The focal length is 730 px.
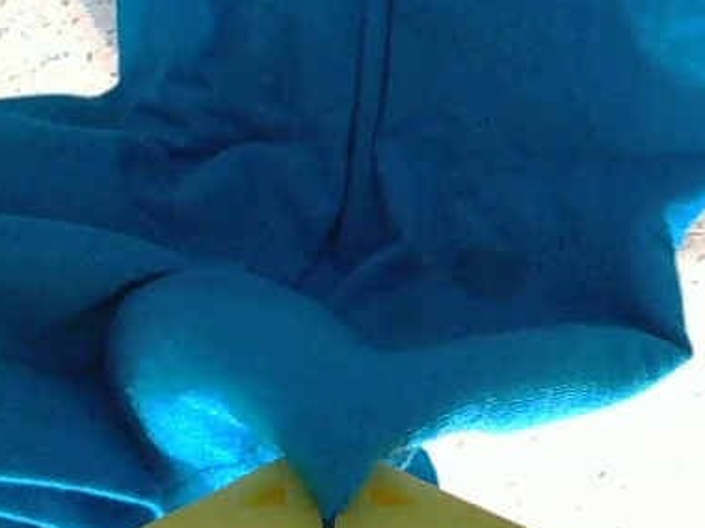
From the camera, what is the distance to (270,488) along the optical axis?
8.3 centimetres

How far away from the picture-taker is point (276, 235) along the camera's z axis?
0.23 m

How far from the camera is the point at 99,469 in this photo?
117 mm

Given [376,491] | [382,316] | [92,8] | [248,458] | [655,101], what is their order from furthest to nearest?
1. [92,8]
2. [382,316]
3. [655,101]
4. [248,458]
5. [376,491]

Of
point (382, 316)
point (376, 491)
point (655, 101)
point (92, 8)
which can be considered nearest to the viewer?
point (376, 491)

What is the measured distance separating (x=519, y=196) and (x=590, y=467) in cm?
9.8

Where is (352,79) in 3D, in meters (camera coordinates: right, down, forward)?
(0.000, -0.057, 0.220)

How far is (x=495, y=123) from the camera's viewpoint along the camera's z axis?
211mm

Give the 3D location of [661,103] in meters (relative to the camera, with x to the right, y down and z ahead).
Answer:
(0.081, -0.042, 0.193)

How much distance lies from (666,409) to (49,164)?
193 mm

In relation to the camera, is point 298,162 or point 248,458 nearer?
point 248,458

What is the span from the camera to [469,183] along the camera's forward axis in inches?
8.61

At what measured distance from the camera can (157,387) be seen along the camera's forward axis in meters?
0.11

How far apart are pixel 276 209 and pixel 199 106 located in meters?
0.04

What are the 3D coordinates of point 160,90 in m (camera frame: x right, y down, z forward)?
(-0.065, -0.059, 0.242)

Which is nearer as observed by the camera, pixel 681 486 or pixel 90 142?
pixel 90 142

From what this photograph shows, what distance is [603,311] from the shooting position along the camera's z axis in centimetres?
20.8

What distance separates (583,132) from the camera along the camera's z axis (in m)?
0.20

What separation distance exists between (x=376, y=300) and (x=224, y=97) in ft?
0.27

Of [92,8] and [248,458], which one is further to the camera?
[92,8]

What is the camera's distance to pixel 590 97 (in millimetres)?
199

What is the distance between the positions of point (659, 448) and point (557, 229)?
81 mm

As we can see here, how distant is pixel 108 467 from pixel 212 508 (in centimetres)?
4.9
